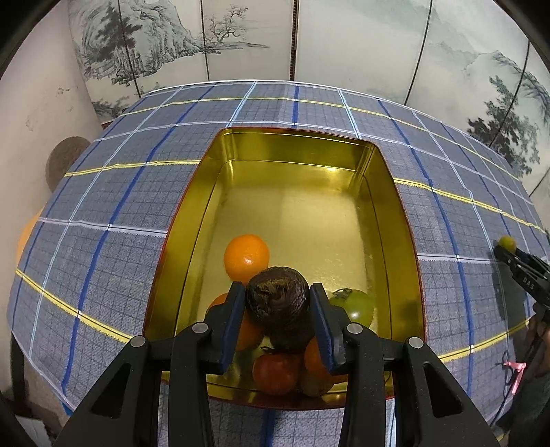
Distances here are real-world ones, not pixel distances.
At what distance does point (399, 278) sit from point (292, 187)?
0.14 m

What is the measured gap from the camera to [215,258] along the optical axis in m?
0.18

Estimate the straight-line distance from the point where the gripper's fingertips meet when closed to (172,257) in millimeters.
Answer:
75

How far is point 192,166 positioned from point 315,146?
0.15 meters

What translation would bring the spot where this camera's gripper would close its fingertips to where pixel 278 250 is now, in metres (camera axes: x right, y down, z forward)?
(0.003, -0.019, 0.053)

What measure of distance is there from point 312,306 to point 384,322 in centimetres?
9.6

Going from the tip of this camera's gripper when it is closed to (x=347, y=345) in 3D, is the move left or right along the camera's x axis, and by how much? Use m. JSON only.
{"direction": "right", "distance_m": 0.028}

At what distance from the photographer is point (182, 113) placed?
333 mm

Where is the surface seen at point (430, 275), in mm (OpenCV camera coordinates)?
(158, 44, 170)

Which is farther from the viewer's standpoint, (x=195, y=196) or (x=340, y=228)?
(x=340, y=228)

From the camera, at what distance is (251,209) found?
206 mm

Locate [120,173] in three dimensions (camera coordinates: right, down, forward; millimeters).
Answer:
(-229, -87, 242)

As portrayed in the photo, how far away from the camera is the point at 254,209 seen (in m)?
0.21

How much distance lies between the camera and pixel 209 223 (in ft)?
0.64

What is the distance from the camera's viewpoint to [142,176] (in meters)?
0.24

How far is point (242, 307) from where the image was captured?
0.337ft

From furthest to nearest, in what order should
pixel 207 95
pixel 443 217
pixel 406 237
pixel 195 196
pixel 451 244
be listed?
pixel 207 95
pixel 443 217
pixel 451 244
pixel 195 196
pixel 406 237

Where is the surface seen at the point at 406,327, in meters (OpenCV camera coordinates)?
(0.095, 0.068, 0.120)

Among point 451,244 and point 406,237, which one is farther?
point 451,244

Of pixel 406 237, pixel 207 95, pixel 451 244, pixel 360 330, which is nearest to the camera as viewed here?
pixel 360 330

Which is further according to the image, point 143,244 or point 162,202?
point 162,202

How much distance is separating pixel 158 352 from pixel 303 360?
0.09 metres

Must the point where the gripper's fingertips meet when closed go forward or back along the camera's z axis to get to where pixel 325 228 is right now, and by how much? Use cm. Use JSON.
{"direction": "forward", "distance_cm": 6.7}

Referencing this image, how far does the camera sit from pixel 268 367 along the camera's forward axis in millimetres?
111

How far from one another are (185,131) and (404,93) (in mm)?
861

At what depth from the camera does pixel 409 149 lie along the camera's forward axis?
288 mm

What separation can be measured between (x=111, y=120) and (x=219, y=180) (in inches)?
62.54
